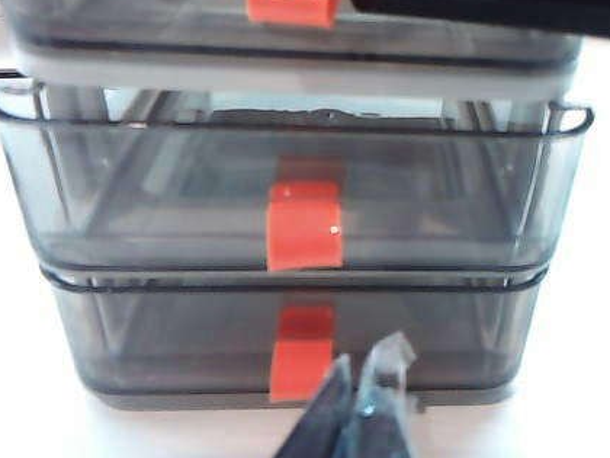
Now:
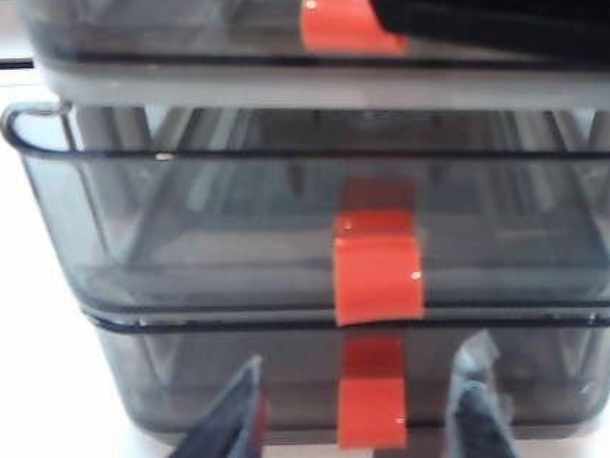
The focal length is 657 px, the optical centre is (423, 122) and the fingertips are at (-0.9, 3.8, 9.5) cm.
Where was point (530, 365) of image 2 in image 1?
[450, 330]
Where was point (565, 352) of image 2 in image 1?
[482, 317]
